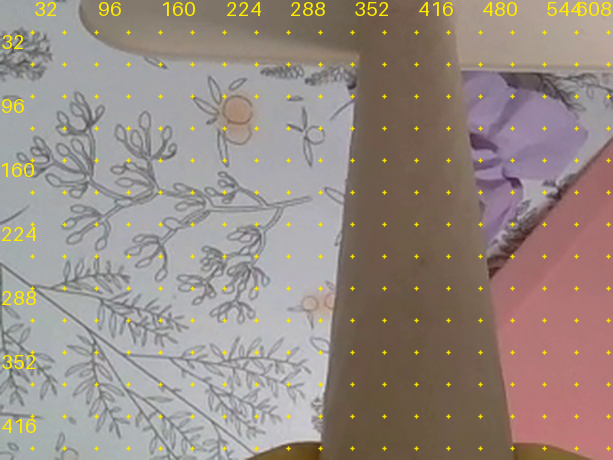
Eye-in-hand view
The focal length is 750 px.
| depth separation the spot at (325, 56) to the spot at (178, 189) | 11 cm |
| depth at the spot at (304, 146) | 28 cm |
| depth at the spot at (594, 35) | 16 cm |
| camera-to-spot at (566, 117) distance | 28 cm |
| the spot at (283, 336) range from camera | 29 cm |
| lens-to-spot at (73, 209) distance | 28 cm |
